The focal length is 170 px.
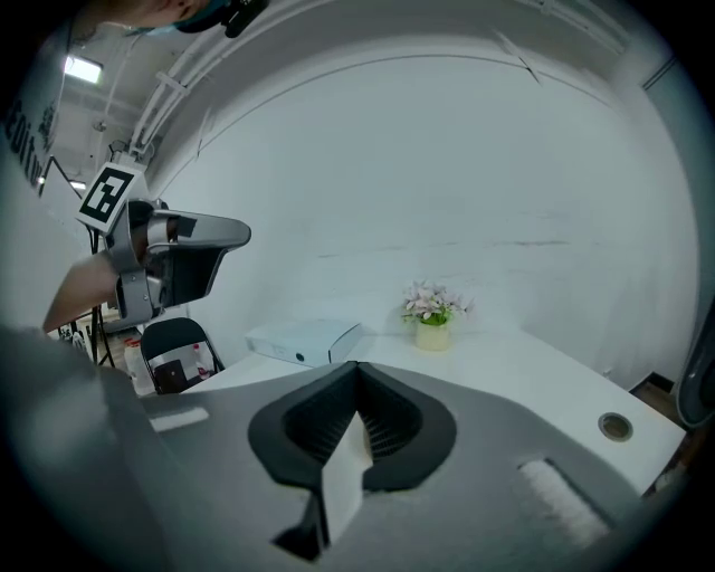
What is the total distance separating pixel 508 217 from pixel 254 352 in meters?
0.966

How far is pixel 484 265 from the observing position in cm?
48.9

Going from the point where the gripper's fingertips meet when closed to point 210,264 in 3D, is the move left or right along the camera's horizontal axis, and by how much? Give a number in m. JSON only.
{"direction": "left", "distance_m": 0.162}

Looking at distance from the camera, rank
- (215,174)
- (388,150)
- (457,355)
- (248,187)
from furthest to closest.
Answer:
(215,174), (248,187), (388,150), (457,355)

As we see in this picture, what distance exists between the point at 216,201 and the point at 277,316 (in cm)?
85.5

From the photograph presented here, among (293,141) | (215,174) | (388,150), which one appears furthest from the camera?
(215,174)

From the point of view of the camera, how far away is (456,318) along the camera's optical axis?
524 mm

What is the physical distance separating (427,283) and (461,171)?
0.426 m

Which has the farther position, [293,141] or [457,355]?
[293,141]

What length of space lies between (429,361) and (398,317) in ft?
0.665

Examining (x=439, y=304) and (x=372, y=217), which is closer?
(x=439, y=304)

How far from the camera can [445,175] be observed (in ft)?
1.641

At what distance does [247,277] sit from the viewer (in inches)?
29.95

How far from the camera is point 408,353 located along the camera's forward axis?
45.1 centimetres

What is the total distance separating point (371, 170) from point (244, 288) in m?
0.807

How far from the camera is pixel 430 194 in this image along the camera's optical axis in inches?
20.51

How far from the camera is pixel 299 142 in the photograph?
637 millimetres

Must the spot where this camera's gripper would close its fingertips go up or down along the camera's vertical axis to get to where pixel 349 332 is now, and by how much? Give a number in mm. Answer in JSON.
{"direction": "down", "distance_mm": 94}

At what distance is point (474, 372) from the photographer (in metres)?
0.316

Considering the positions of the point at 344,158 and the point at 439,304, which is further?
the point at 344,158

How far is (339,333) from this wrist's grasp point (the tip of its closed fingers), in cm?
36.6

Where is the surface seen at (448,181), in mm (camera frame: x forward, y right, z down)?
(499, 318, -355)

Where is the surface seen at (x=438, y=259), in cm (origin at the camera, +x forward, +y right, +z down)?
(53.0, 26.9, -7.7)

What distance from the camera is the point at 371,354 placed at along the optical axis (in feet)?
1.516

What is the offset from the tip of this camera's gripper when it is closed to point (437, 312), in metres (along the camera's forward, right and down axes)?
(0.305, 0.213, 0.024)

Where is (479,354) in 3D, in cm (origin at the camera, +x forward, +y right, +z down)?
(38.3, 33.3, 19.7)

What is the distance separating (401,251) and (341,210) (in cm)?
27.6
